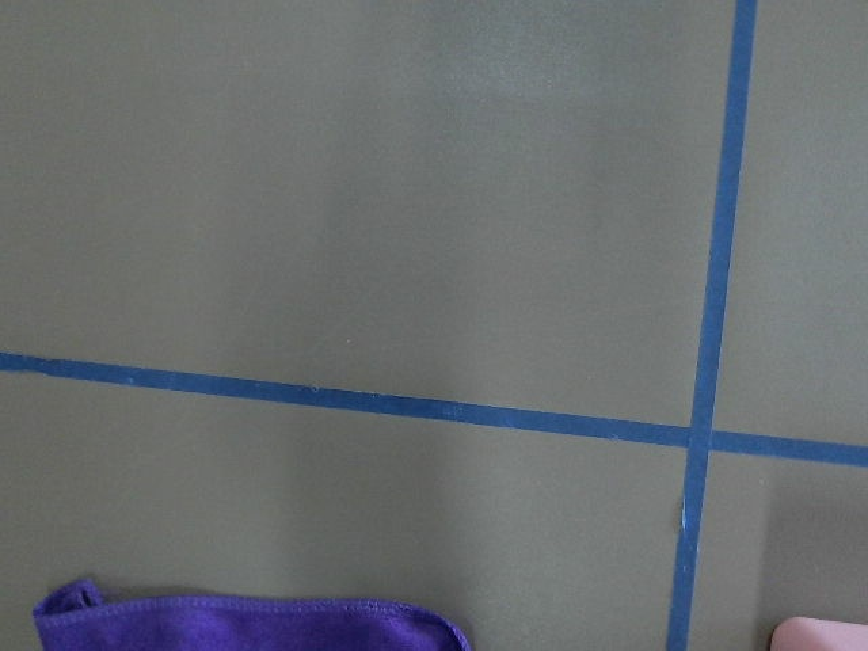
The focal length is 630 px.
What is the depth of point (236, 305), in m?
0.324
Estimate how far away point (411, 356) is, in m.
0.317
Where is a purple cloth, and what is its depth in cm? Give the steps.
Position in the image: (73, 620)
Edge pixels: (34, 615), (438, 615)
Apparent size = 438 - 34 = 404 px
Actual size: about 20.6 cm
Distance from the camera = focal length * actual size / apparent size = 630 * 20.6 / 404 = 32.1 cm
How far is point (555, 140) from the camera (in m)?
0.312
